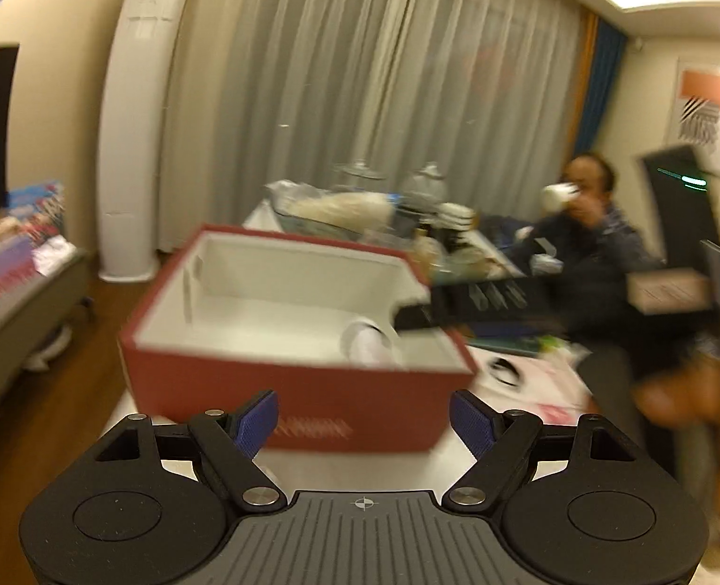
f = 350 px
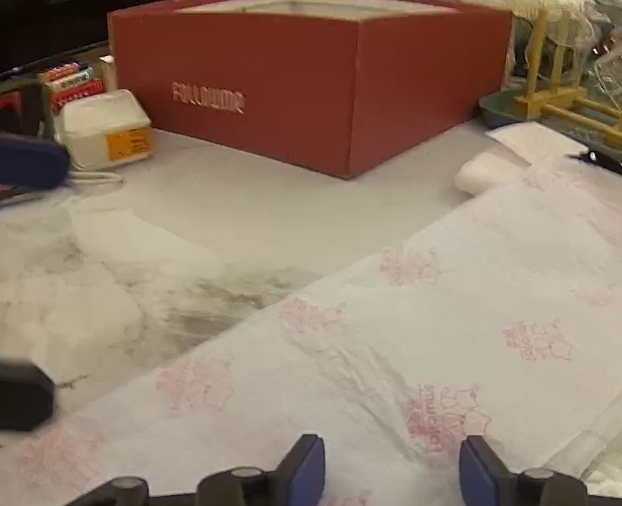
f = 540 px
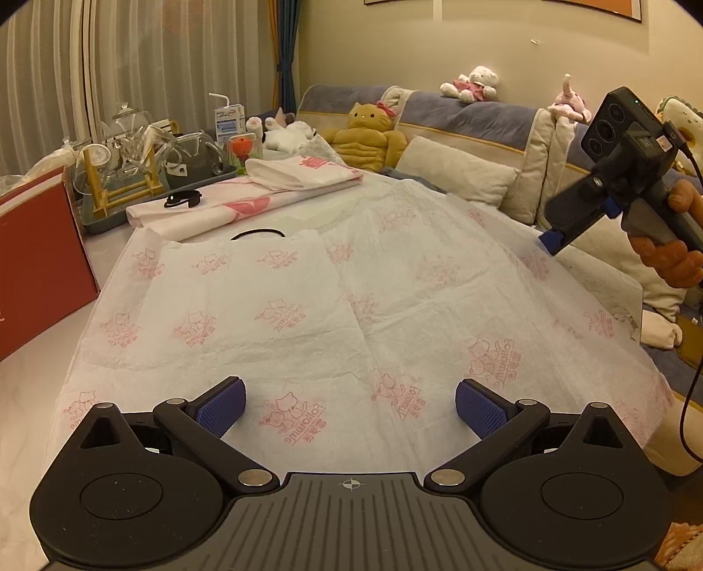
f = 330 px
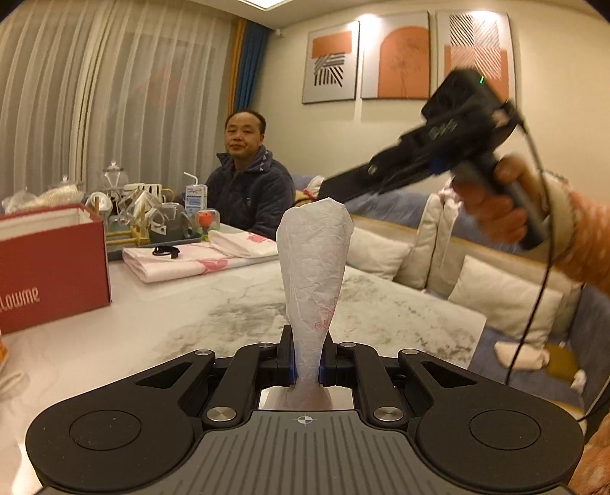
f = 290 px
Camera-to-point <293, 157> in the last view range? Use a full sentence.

Along the camera's viewing axis, point <293, 157> in the last view is 2.15 m out.

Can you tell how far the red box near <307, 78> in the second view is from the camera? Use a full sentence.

The distance between the lens and the red box near <307, 78> in the second view is 0.34 m.

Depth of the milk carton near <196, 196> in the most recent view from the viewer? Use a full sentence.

In camera coordinates, the milk carton near <196, 196> in the most recent view has a depth of 0.71 m.

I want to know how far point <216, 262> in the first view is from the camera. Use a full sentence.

Point <216, 262> in the first view lies at roughly 0.41 m from the camera.

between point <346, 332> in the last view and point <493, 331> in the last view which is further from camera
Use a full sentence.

Measured from the camera, the farther of point <346, 332> in the last view and point <493, 331> in the last view is point <493, 331> in the last view.

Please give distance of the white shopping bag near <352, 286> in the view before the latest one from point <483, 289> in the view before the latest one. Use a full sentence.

The straight-line distance between the white shopping bag near <352, 286> in the view before the latest one and point <483, 289> in the view before the latest one is 0.10 m.

